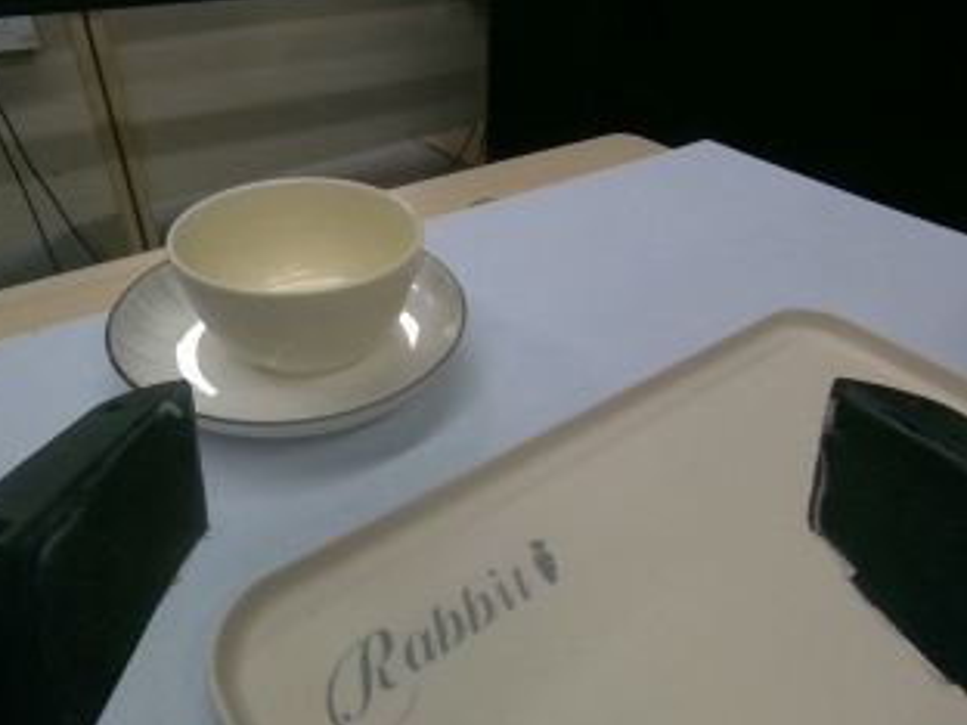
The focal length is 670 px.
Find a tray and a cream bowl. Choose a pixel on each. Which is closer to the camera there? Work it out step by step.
Tray: pixel (602, 590), depth ≈ 25.0 cm
Cream bowl: pixel (292, 249), depth ≈ 38.5 cm
Depths: 25.0 < 38.5
Answer: tray
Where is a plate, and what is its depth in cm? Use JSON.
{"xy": [255, 401], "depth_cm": 32.4}
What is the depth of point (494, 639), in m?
0.233
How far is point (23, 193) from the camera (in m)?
1.285
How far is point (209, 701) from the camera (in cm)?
21.7
